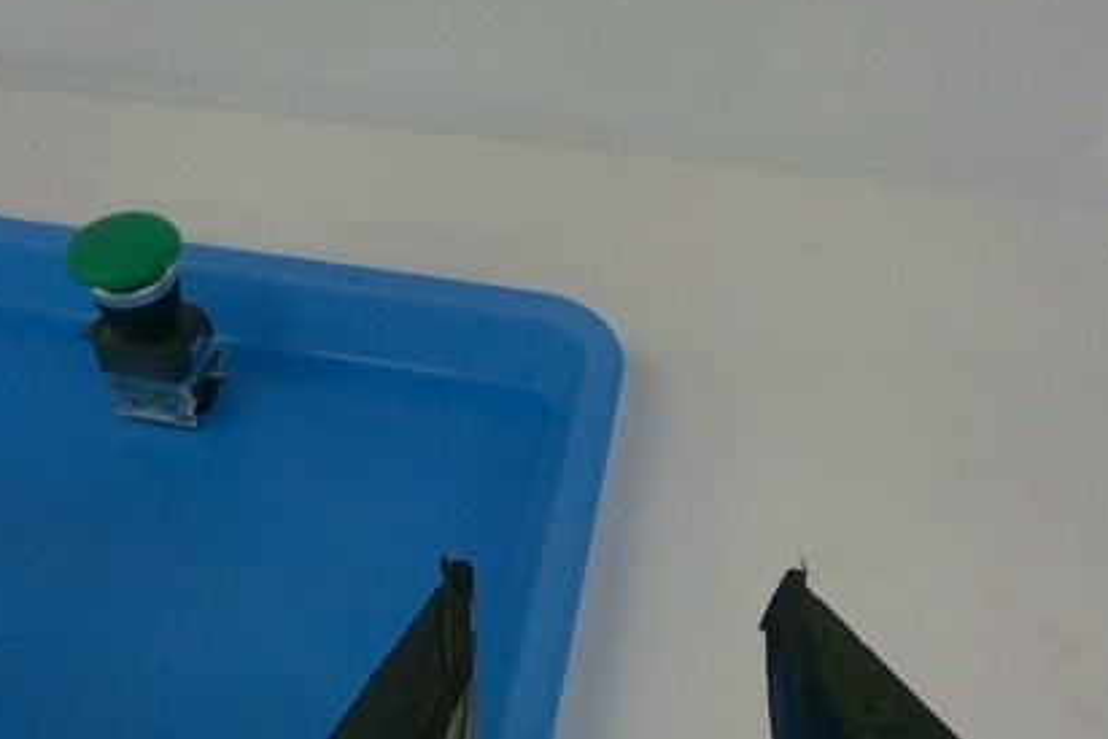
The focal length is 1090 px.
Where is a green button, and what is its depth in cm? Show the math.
Position in the image: (125, 249)
Endpoints: (68, 261), (178, 243)
Size in the image = sqrt((178 - 68)^2 + (261 - 243)^2) = 111 px
True size: about 3.6 cm
Distance from the camera = focal length * true size / size in the image = 1090 * 3.6 / 111 = 35.4 cm
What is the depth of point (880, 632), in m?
0.343
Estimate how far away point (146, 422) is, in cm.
40.2
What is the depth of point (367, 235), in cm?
48.5
